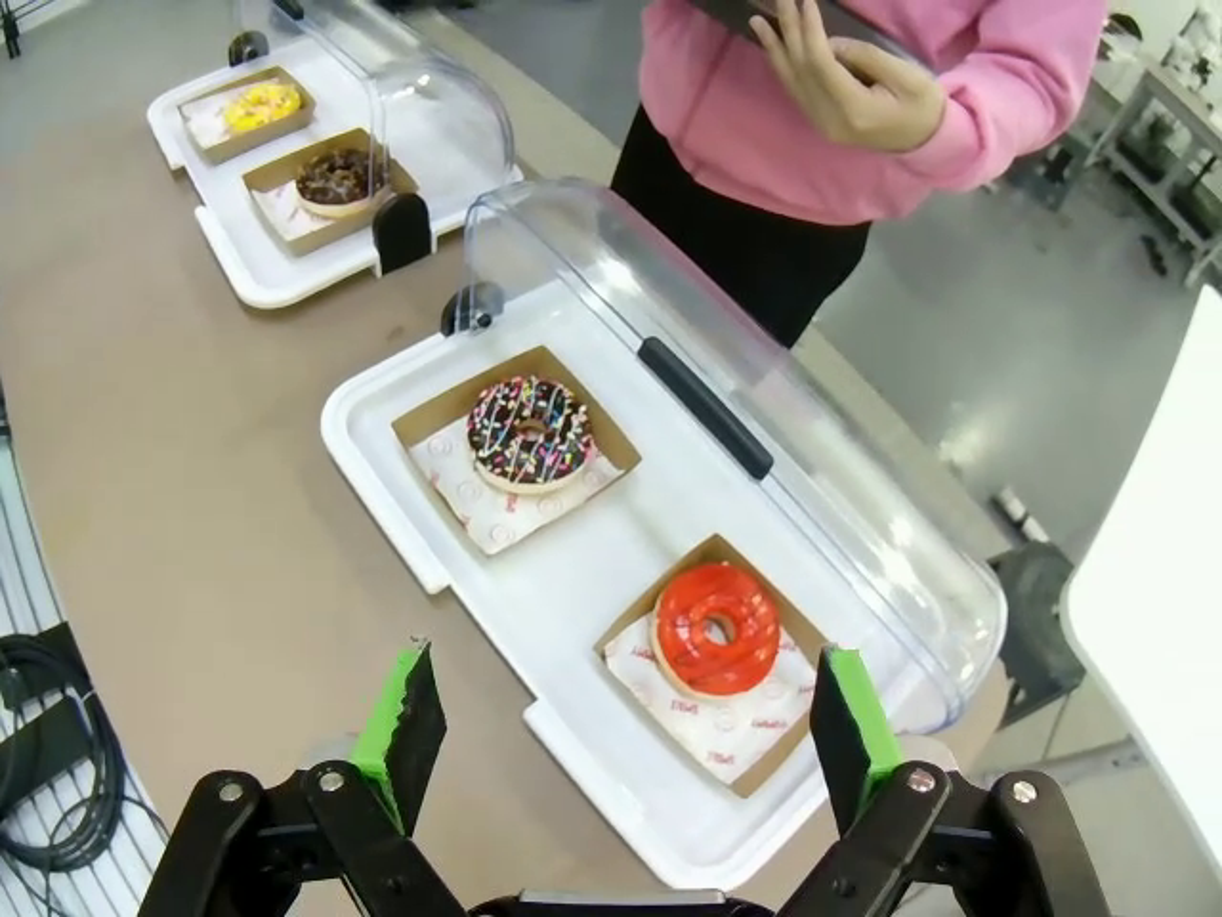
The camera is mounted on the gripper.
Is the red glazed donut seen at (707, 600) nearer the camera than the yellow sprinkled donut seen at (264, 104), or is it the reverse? red glazed donut
